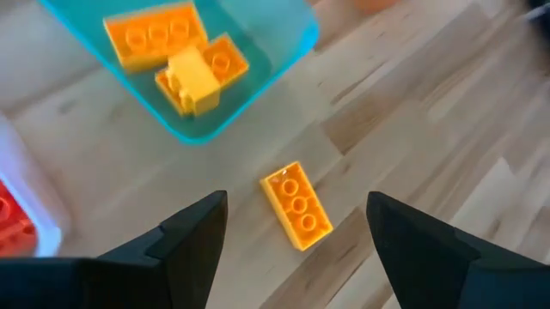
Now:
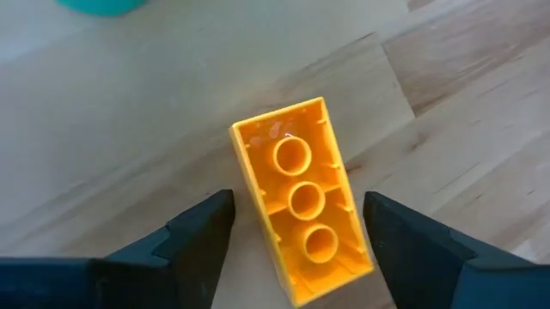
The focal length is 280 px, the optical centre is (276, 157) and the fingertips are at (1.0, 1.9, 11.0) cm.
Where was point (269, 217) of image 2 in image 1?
[286, 214]
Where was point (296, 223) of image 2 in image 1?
[297, 215]
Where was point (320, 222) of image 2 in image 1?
[307, 213]
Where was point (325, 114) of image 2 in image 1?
[300, 167]
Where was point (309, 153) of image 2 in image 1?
[297, 184]
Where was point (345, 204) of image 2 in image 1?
[315, 203]
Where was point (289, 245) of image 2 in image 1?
[295, 225]
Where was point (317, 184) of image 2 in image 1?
[302, 197]
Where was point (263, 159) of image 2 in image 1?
[278, 191]
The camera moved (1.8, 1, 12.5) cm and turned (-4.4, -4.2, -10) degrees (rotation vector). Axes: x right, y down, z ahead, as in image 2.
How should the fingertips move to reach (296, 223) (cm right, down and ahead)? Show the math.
Same point in image 1: (297, 215)
Lens distortion: small
With the camera's turn undone = (297, 215) rotated by (4.4, 4.2, 10) degrees = (309, 198)
Shift in y = 198 − 223 = -25 px
Pixels from centre = 198 − 157 = 41 px
Depth = (focal length × move down − pixels from centre × move ahead) ÷ shift = (280 × 1 − 41 × 12.5) ÷ (-25) = (280 − 512.5) ÷ (-25) = -232.5 ÷ (-25) = 9.3 cm
Right of the camera = (x − centre x) × depth ÷ focal length = (296 − 276) × 9.3 ÷ 280 = 0.7 cm
Down from the camera = (y − centre y) × depth ÷ focal length = (223 − 157) × 9.3 ÷ 280 = 2.2 cm
Offset = (right, down, depth) − fingertips = (0.7, 2.2, 9.3) − (1.0, 1.9, 11.0) = (-0.3, 0.3, -1.7) cm
Is that point where the fingertips would close? yes
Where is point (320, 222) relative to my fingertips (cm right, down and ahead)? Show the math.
Same point in image 1: (307, 213)
Lens distortion: small
With the camera's turn undone = (307, 213) rotated by (4.4, 4.2, 10) degrees = (319, 198)
Shift in y = 198 − 222 = -24 px
Pixels from centre = 198 − 157 = 41 px
Depth = (focal length × move down − pixels from centre × move ahead) ÷ shift = (280 × 1 − 41 × 12.5) ÷ (-24) = (280 − 512.5) ÷ (-24) = -232.5 ÷ (-24) = 9.7 cm
Right of the camera = (x − centre x) × depth ÷ focal length = (320 − 276) × 9.7 ÷ 280 = 1.5 cm
Down from the camera = (y − centre y) × depth ÷ focal length = (222 − 157) × 9.7 ÷ 280 = 2.3 cm
Offset = (right, down, depth) − fingertips = (1.5, 2.3, 9.7) − (1.0, 1.9, 11.0) = (0.5, 0.4, -1.3) cm
Is that point where the fingertips would close? yes
